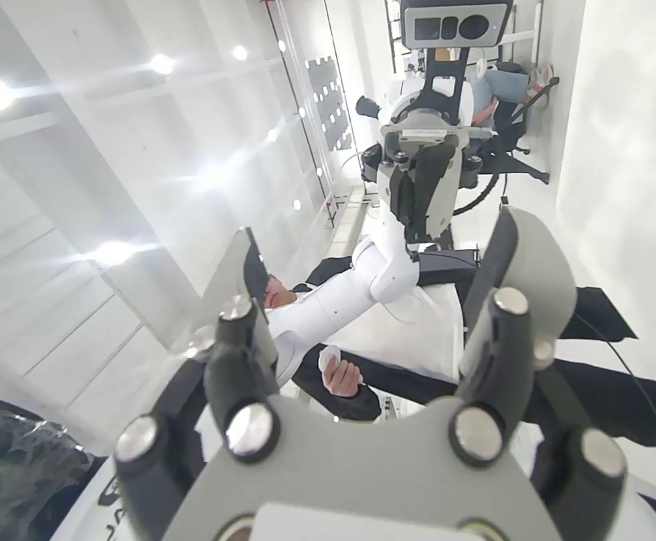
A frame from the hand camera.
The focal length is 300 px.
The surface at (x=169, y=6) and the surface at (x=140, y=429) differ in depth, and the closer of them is the surface at (x=140, y=429).
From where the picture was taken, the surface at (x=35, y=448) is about 49 centimetres away.
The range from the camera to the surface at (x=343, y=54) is 579 centimetres.
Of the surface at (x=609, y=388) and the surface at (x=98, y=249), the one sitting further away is the surface at (x=98, y=249).
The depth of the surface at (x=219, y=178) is 528 centimetres.
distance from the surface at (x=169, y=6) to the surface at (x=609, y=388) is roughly 667 centimetres
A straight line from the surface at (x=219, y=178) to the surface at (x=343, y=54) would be 381 centimetres long.
